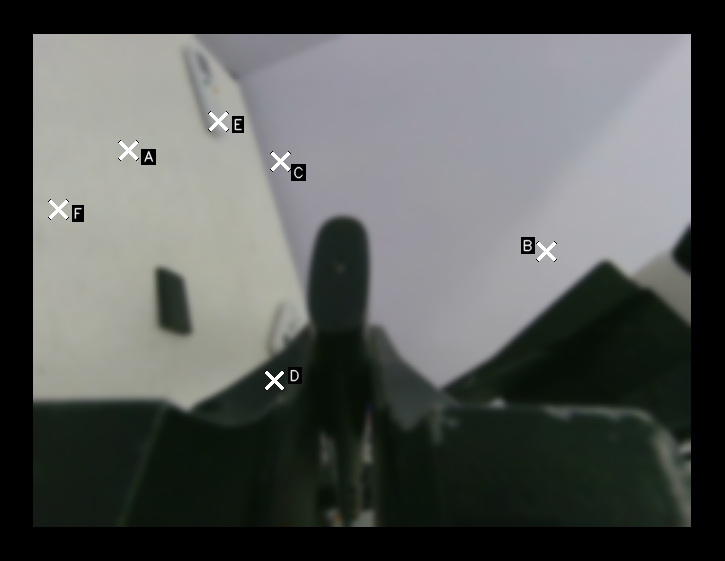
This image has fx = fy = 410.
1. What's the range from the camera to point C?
0.87m.
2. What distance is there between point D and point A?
0.42m.
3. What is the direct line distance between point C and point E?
0.25m.
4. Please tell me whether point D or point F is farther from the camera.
Point F.
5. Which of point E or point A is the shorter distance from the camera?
Point A.
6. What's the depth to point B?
0.78m.
